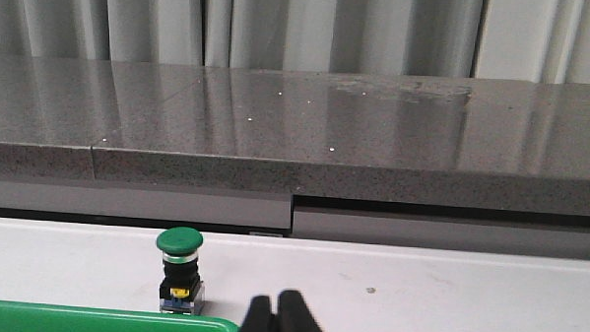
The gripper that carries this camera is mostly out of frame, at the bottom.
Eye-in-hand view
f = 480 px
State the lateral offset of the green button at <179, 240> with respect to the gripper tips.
left: 8.0 cm
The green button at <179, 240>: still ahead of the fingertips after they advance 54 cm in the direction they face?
no
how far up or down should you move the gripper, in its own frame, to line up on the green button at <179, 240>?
down: 10.1 cm
